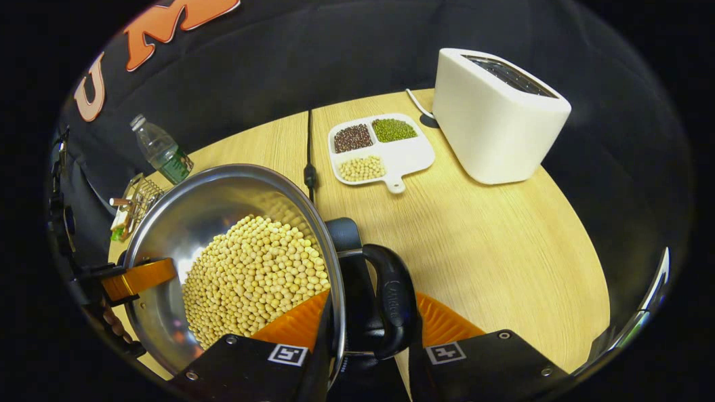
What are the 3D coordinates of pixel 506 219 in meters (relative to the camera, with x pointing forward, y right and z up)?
(0.231, 0.190, -0.029)

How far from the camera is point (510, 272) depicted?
19.2cm

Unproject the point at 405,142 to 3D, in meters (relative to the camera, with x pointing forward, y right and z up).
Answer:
(0.323, 0.075, 0.103)

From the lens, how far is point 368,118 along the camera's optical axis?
1.242 ft

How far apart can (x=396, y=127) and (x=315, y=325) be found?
348mm

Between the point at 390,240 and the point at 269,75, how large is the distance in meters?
0.503

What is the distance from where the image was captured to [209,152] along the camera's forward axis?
0.444 metres

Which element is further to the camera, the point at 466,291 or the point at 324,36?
the point at 324,36

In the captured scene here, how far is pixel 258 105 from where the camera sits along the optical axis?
0.491 metres

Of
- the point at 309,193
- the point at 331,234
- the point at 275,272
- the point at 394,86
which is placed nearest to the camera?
the point at 275,272

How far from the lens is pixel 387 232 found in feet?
0.831

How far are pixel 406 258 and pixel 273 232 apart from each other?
0.146m

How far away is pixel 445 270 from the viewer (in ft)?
0.695

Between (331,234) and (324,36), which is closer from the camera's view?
(331,234)

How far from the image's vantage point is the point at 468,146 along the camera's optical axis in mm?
250

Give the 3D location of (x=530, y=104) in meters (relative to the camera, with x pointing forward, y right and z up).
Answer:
(0.143, 0.170, 0.107)

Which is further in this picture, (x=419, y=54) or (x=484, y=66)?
(x=419, y=54)

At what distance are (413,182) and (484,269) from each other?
159mm

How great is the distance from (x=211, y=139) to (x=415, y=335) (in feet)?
2.444

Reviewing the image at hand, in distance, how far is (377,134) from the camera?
1.134 ft

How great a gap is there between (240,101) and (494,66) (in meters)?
0.579

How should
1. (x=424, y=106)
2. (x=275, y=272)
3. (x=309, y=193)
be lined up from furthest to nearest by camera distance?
(x=424, y=106)
(x=309, y=193)
(x=275, y=272)

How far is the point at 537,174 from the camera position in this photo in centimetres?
25.9
